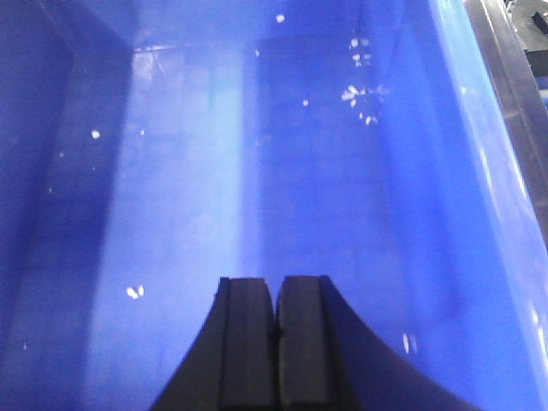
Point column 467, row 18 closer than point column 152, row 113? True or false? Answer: true
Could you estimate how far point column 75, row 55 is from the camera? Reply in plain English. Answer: 0.467 meters or so.
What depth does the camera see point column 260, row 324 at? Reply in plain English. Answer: Roughly 0.092 meters.
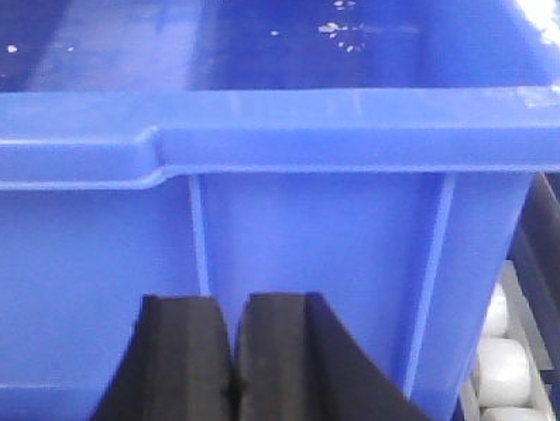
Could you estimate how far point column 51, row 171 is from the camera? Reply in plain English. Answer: 0.170 meters or so.
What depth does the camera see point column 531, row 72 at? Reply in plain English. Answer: Roughly 0.196 meters.
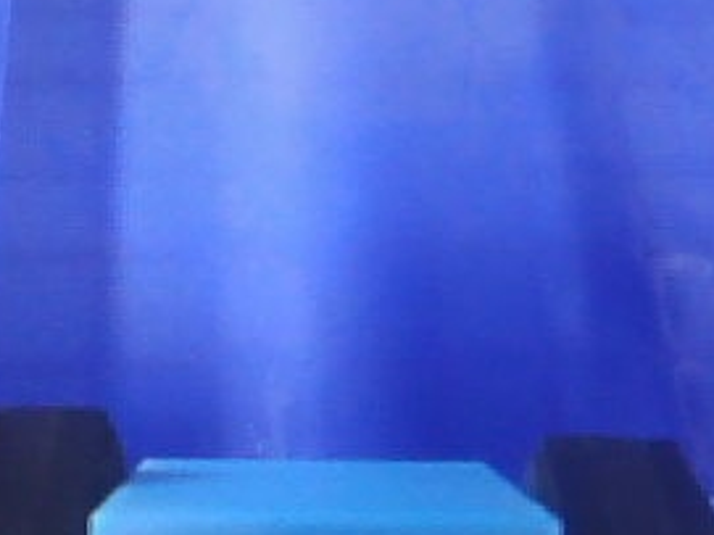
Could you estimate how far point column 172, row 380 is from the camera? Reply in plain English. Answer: 0.347 meters or so.
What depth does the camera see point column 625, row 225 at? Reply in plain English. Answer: Roughly 0.388 meters.
